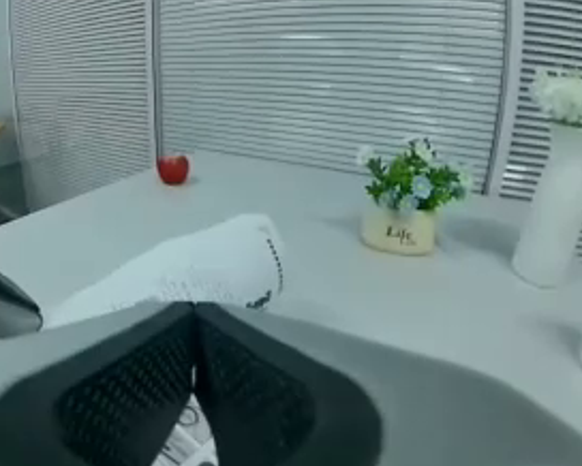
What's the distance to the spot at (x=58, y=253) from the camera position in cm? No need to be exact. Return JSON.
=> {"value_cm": 44}
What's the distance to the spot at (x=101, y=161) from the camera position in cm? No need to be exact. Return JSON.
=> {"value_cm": 129}
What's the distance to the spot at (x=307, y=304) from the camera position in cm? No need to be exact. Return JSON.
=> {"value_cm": 44}
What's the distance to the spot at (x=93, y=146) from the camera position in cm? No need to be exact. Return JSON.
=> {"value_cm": 127}
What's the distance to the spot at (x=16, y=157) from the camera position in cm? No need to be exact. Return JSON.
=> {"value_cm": 154}
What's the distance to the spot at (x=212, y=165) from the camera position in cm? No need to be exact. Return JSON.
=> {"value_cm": 94}
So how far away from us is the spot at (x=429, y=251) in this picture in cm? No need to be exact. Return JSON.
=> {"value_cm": 58}
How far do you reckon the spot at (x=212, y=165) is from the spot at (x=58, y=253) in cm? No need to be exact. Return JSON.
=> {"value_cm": 58}
